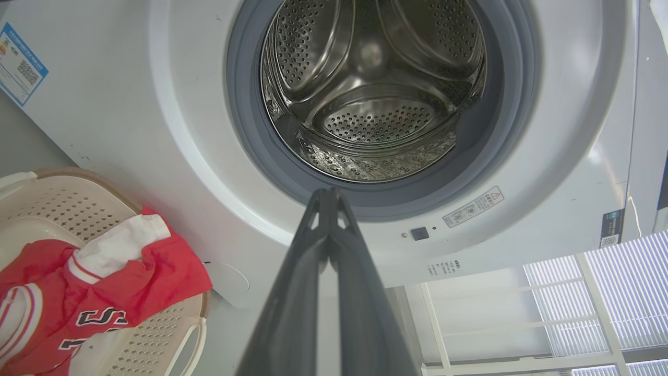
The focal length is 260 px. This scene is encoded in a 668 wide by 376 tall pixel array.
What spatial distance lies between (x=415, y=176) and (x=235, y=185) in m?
0.280

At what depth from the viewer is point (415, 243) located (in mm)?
408

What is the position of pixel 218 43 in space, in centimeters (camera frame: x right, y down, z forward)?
(-12.8, -15.6, 28.7)

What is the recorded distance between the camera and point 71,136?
37.3cm

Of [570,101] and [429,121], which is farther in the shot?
[429,121]

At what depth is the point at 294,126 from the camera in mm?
691

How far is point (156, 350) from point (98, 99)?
367mm

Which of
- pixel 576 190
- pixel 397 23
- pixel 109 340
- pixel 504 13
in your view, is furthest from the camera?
pixel 397 23

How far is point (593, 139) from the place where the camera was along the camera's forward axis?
0.262 m

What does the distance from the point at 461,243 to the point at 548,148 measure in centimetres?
16.9

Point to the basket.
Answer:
[63, 203]

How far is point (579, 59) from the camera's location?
23.8cm

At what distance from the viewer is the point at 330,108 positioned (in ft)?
2.339

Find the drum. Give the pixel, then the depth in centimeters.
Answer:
[370,94], 67.8 centimeters

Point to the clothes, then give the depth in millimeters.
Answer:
[99,292], 324 millimeters

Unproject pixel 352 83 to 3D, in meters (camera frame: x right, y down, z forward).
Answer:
(0.051, -0.253, 0.664)

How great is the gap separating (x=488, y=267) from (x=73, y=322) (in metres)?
0.569

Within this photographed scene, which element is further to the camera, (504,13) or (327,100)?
(327,100)

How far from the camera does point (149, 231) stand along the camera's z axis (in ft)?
1.200

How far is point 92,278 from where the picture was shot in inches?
12.81
